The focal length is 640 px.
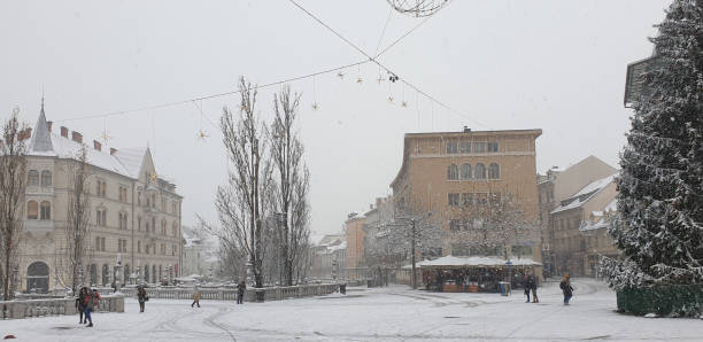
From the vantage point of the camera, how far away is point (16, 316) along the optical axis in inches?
900

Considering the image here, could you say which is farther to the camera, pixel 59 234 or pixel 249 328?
pixel 59 234

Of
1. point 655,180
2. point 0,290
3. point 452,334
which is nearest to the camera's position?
point 452,334

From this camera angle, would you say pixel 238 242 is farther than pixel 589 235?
No

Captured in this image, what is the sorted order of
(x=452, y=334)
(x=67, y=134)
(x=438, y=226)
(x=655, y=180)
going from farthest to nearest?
(x=67, y=134), (x=438, y=226), (x=655, y=180), (x=452, y=334)

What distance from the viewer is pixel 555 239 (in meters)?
79.5

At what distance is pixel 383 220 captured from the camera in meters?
72.0

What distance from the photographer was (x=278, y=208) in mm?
41031

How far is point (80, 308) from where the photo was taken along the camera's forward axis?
20047mm

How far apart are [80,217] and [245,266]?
11.6 m

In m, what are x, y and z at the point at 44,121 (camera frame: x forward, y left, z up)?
(58.94, 28.16, 4.58)

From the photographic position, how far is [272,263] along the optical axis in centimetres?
4906

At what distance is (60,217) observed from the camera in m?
58.0

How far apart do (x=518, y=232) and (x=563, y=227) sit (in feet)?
84.7

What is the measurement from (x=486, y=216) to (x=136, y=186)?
40.5 meters

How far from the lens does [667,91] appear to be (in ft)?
65.5

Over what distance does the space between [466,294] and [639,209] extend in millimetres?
21114

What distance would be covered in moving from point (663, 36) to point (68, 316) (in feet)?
75.3

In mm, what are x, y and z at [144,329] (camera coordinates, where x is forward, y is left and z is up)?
(18922, 6099, -4680)

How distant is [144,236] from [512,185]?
41338 mm

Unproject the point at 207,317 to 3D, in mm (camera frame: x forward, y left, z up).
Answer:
(23781, 5330, -5415)

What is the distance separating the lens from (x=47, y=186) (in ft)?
189

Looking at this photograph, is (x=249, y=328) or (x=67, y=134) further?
(x=67, y=134)
